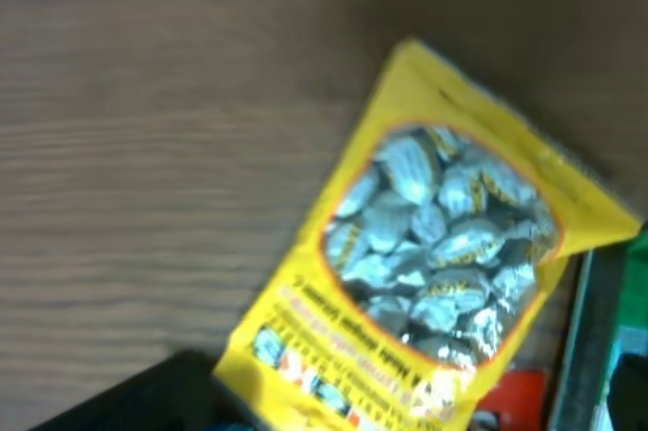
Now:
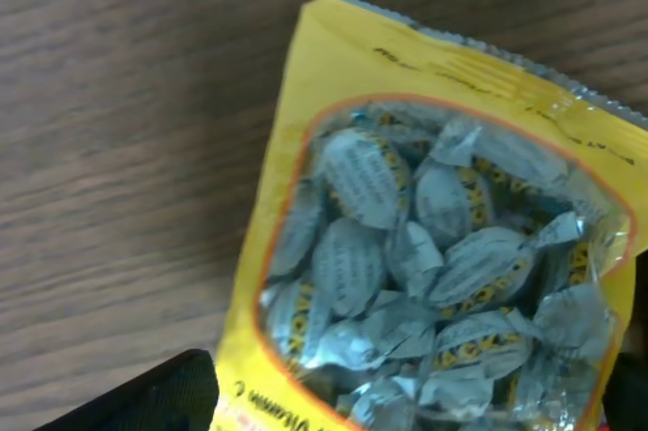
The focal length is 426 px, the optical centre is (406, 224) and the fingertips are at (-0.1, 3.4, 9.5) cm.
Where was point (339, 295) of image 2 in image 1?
[377, 238]
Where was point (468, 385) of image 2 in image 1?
[443, 311]
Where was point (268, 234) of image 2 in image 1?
[340, 189]
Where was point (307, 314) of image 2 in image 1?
[353, 245]
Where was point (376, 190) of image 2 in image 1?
[418, 179]
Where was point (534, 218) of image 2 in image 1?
[508, 220]
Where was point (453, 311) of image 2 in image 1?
[446, 264]
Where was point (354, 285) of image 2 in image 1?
[389, 234]
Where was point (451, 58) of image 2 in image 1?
[484, 108]
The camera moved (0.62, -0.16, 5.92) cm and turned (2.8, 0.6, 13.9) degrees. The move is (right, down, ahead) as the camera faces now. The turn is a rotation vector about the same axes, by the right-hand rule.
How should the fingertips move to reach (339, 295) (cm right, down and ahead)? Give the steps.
In image 1: (377, 238)
Lens distortion: small
Without the rotation = (377, 238) rotated by (-2.8, -0.6, -13.9) degrees = (379, 266)
Parallax in x = 379 - 339 = 40 px
Pixels from centre = 379 - 406 = -27 px
Depth = (focal length · move right - pixels from centre · move ahead) / parallax = (426 · 0.62 - (-27) · 5.92) / 40 = (264.12 - (-159.84)) / 40 = 423.96 / 40 = 10.6 cm
Right of the camera = (x - centre x) · depth / focal length = (339 - 406) · 10.6 / 426 = -1.7 cm
Down from the camera = (y - centre y) · depth / focal length = (295 - 224) · 10.6 / 426 = 1.8 cm
From the fingertips = (right, down, depth) - fingertips = (-1.7, 1.8, 10.6) - (-0.1, 3.4, 9.5) = (-1.6, -1.6, 1.1) cm
Between the fingers? no
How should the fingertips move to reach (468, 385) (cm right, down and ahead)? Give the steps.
In image 1: (443, 311)
Lens distortion: small
Without the rotation = (443, 311) rotated by (-2.8, -0.6, -13.9) degrees = (461, 322)
Parallax in y = 322 - 385 = -63 px
Pixels from centre = 322 - 224 = 98 px
Depth = (focal length · move down - pixels from centre · move ahead) / parallax = (426 · (-0.16) - 98 · 5.92) / (-63) = (-68.16 - 580.16) / (-63) = -648.32 / (-63) = 10.3 cm
Right of the camera = (x - centre x) · depth / focal length = (468 - 406) · 10.3 / 426 = 1.5 cm
Down from the camera = (y - centre y) · depth / focal length = (385 - 224) · 10.3 / 426 = 3.9 cm
From the fingertips = (right, down, depth) - fingertips = (1.5, 3.9, 10.3) - (-0.1, 3.4, 9.5) = (1.6, 0.5, 0.8) cm
Between the fingers? yes
